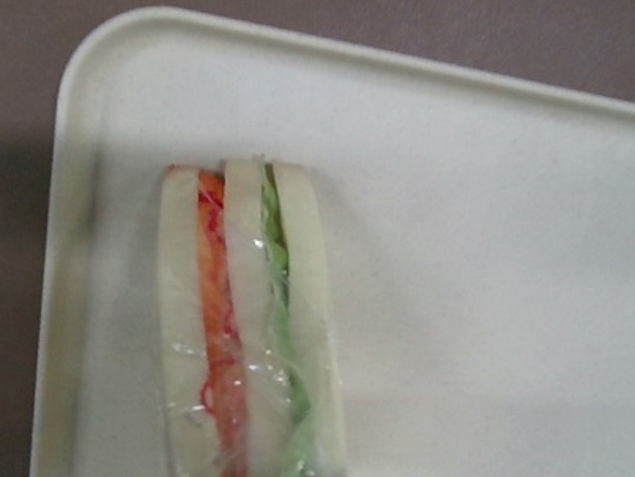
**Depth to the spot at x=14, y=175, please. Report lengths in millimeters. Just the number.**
213

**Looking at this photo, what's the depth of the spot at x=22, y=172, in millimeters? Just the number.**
213

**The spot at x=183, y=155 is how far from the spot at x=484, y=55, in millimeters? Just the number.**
109

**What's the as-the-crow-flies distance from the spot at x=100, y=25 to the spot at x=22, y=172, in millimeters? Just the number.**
56

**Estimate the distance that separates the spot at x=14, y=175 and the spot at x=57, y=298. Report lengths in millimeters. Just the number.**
44

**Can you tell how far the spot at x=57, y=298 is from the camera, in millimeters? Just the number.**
214

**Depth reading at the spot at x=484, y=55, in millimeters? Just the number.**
213

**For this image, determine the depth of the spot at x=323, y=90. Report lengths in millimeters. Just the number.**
213

